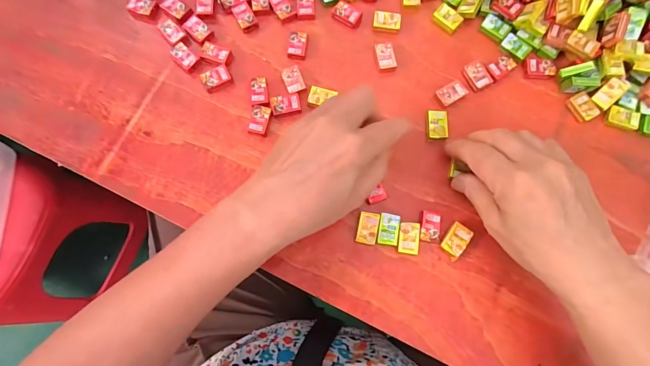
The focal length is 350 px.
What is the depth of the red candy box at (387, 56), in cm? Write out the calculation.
Edges: (382, 42), (388, 69)
Physical span ≈ 2.6 cm
Apparent span = √((388 − 382)² + (69 − 42)²) = 28 px
Depth = focal length × physical span ÷ apparent span = 350 × 2.6 ÷ 28 = 32.5 cm
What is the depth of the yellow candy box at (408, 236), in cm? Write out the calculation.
Edges: (410, 222), (407, 254)
Physical span ≈ 2.7 cm
Apparent span = √((410 − 407)² + (254 − 222)²) = 32 px
Depth = focal length × physical span ÷ apparent span = 350 × 2.7 ÷ 32 = 29.5 cm
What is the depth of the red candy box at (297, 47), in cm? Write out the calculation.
Edges: (297, 31), (297, 58)
Physical span ≈ 2.5 cm
Apparent span = 58 − 31 = 27 px
Depth = focal length × physical span ÷ apparent span = 350 × 2.5 ÷ 27 = 32.4 cm
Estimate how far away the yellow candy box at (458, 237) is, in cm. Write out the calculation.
Edges: (465, 227), (447, 253)
Physical span ≈ 2.6 cm
Apparent span = √((465 − 447)² + (253 − 227)²) = 32 px
Depth = focal length × physical span ÷ apparent span = 350 × 2.6 ÷ 32 = 28.4 cm
